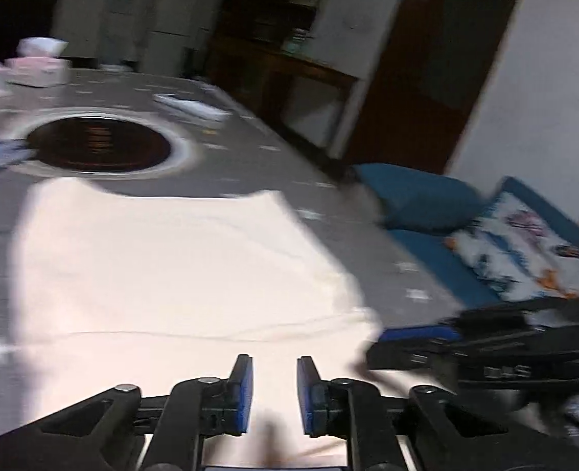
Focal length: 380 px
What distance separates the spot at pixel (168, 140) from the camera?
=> The spot at pixel (168, 140) sits about 557 mm away.
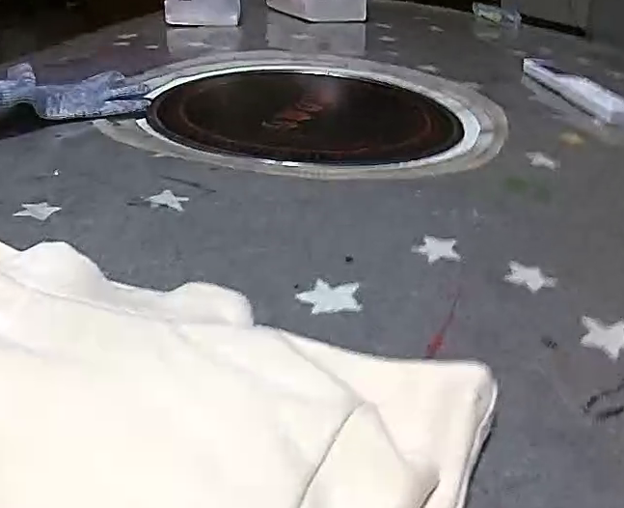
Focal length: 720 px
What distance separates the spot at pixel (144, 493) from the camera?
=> The spot at pixel (144, 493) sits about 177 mm away.
